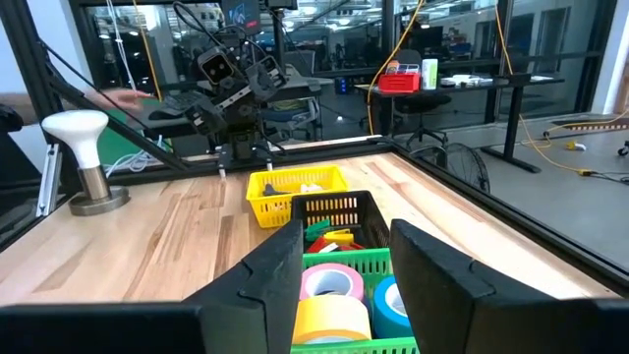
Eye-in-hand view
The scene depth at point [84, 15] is 289.3 cm.
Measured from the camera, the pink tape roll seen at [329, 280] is 28.8 cm away.
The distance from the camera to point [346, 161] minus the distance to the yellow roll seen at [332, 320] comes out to 54.8 cm.
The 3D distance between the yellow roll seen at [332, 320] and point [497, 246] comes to 29.4 cm.
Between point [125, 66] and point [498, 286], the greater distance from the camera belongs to point [125, 66].
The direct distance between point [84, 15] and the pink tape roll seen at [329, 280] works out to 375.0 cm.
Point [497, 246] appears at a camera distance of 40.5 cm.
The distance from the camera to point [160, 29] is 322.8 cm.
